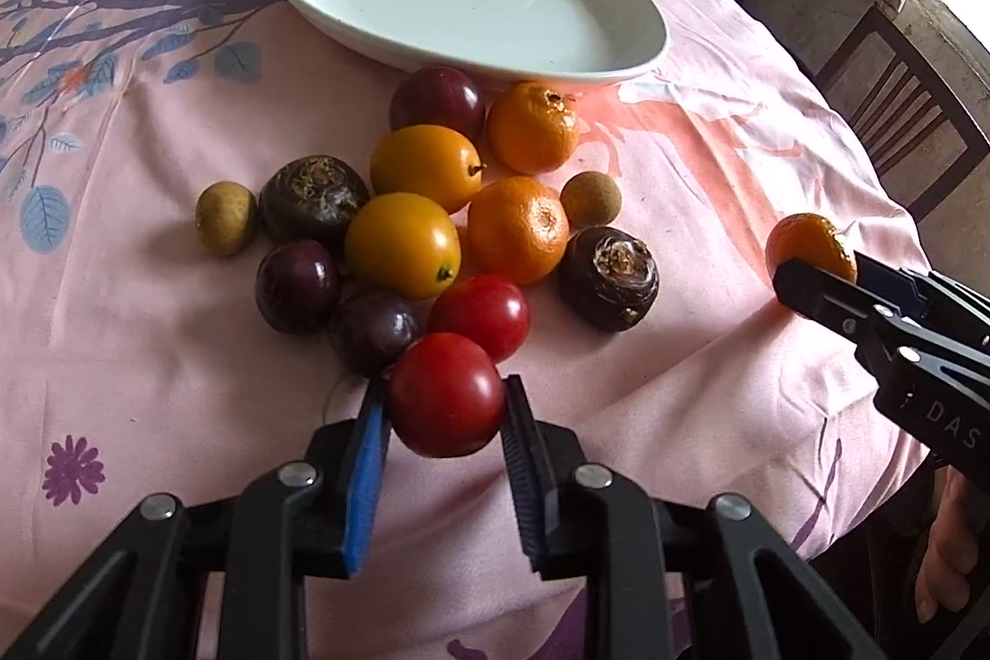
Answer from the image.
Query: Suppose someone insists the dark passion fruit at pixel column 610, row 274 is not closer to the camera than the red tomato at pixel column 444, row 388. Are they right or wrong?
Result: right
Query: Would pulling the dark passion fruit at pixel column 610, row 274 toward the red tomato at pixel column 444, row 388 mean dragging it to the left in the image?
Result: yes
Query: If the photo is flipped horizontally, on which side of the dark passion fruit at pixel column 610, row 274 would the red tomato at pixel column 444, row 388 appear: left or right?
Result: right
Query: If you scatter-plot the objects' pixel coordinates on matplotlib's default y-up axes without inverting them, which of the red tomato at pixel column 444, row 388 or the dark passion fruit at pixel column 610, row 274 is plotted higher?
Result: the red tomato
